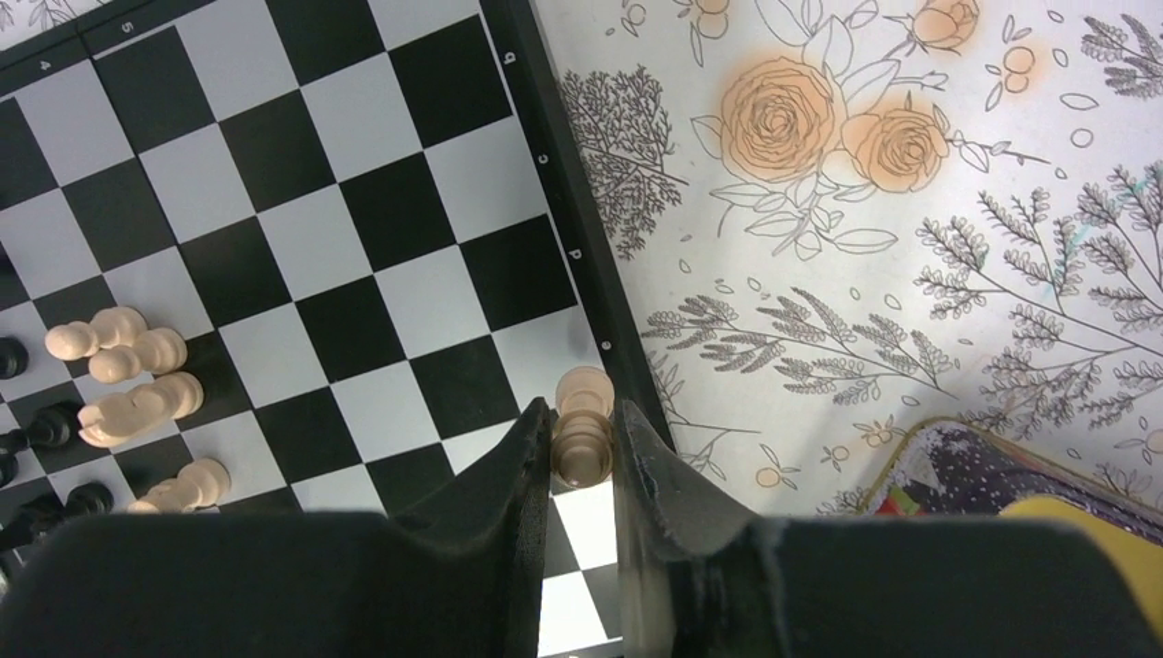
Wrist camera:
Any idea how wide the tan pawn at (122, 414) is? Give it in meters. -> 0.014 meters
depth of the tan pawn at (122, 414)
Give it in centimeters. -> 18.6 centimeters
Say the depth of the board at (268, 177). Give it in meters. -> 0.196 meters
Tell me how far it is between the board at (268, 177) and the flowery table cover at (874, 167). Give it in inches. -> 7.9 inches
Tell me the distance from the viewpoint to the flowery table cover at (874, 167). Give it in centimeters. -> 19.4 centimeters
